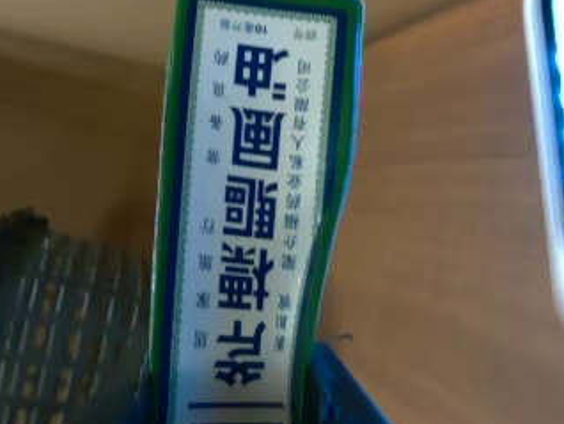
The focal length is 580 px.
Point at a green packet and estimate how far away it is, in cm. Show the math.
Pixel: (265, 59)
Opposite edges: (156, 224), (332, 239)
Apparent span = √((332 − 156)² + (239 − 224)²) = 177 px
Physical span ≈ 2.5 cm
Distance from the camera = focal length × physical span / apparent span = 580 × 2.5 / 177 = 8.2 cm
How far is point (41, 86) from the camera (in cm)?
87.8
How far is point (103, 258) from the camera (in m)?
0.56
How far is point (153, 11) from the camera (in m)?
0.57
